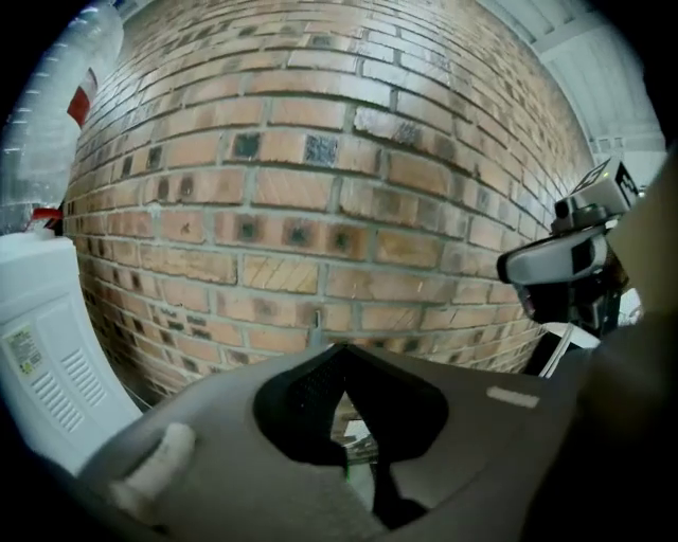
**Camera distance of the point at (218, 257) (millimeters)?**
Approximately 206 millimeters

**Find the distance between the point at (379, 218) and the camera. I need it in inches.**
Approximately 8.6 inches

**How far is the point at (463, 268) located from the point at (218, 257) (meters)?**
Approximately 0.417 meters

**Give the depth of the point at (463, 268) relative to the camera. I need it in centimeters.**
Approximately 25.8 centimeters

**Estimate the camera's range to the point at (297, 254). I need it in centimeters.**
Approximately 21.9 centimeters

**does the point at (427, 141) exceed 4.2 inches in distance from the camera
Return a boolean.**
True

